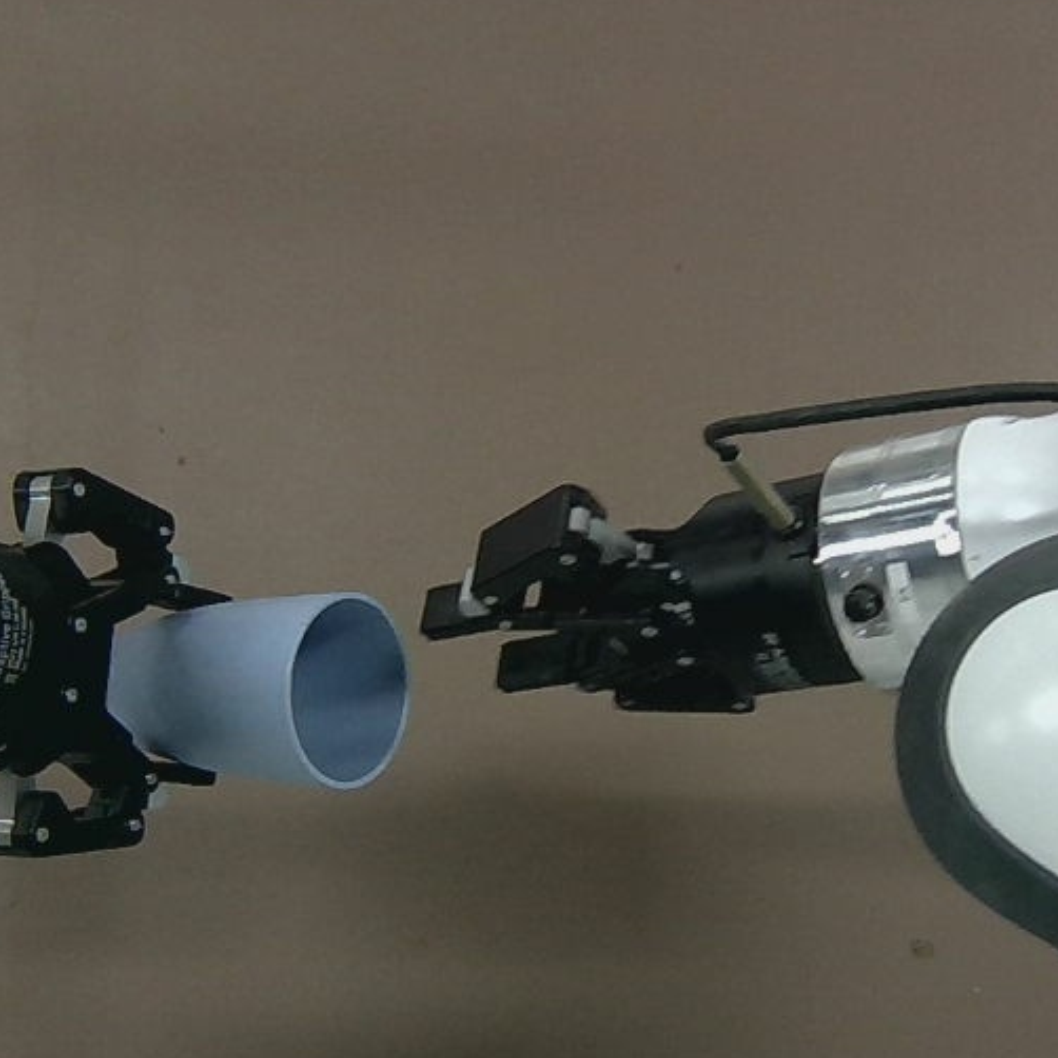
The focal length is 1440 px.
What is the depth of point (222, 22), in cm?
88.1
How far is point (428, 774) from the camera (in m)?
0.84
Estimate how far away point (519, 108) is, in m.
0.88
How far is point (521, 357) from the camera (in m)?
0.87
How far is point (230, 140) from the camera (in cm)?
87.9
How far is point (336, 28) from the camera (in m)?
0.88
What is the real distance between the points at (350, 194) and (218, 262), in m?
0.09
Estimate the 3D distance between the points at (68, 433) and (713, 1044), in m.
0.53
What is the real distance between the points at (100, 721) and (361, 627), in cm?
11.3
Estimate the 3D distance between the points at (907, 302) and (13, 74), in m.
0.56
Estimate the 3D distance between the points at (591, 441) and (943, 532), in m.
0.45
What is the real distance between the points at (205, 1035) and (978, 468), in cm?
60.6
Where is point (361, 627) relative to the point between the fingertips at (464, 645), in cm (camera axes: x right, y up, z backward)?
-4.4, 0.8, -0.5
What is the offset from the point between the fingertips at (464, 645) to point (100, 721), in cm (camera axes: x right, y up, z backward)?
-12.4, -2.7, 6.7
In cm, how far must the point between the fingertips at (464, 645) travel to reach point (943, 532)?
22.7
